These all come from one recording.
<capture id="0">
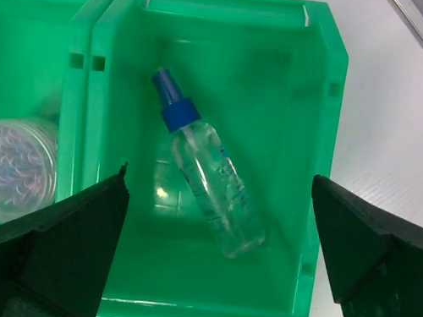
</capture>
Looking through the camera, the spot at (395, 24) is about 219 mm away.
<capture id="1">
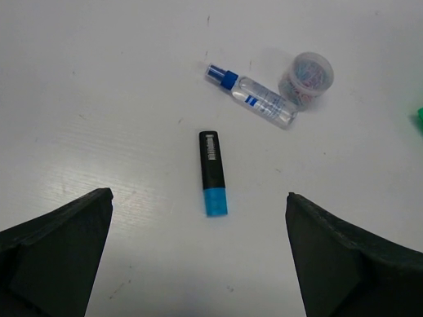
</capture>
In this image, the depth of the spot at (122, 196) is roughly 366 mm.
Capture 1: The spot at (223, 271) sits 375 mm from the camera.
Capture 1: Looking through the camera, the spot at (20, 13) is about 386 mm away.
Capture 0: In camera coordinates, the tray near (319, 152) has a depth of 158 mm.
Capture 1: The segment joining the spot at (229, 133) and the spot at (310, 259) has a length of 314 mm.
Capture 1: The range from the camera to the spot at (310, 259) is 112 mm.
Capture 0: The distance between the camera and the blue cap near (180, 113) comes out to 211 mm.
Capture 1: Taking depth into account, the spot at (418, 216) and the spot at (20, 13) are 596 mm apart.
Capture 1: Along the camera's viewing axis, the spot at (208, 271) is 371 mm out.
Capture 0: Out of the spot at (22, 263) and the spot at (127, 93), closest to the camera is the spot at (22, 263).
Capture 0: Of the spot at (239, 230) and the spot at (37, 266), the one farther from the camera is the spot at (239, 230).
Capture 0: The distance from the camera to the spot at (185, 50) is 226 mm.
